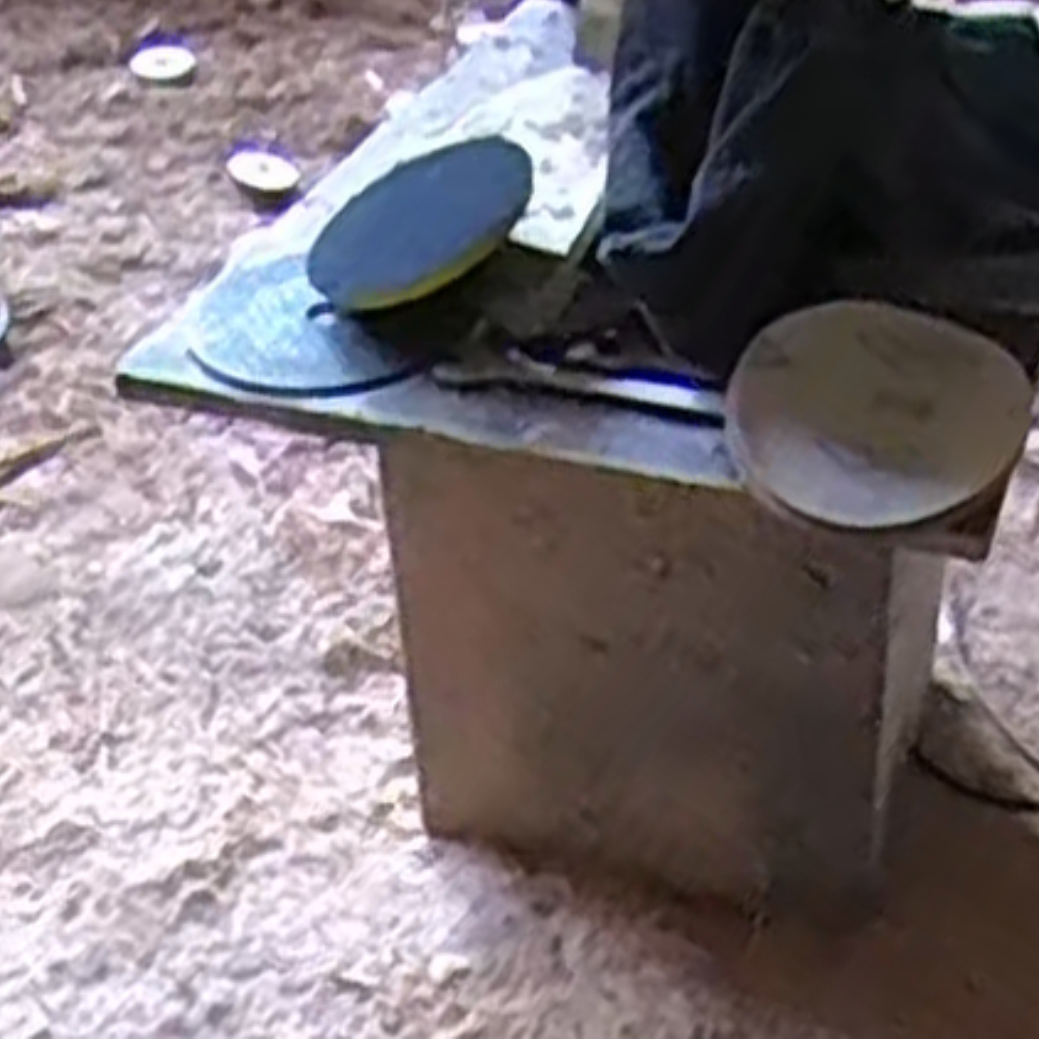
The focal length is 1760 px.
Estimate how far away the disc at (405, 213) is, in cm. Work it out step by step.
Edge pixels: (318, 293), (529, 153)
Actual span ≈ 9.6 cm
Span in pixels = sqrt((529 - 318)^2 + (293 - 153)^2) = 253 px
Distance = focal length * actual span / span in pixels = 1760 * 9.6 / 253 = 66.8 cm
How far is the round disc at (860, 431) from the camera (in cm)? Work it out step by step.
Edge pixels: (724, 417), (1031, 417)
Actual span ≈ 10.2 cm
Span in pixels = 1031 - 724 = 307 px
Distance = focal length * actual span / span in pixels = 1760 * 10.2 / 307 = 58.5 cm
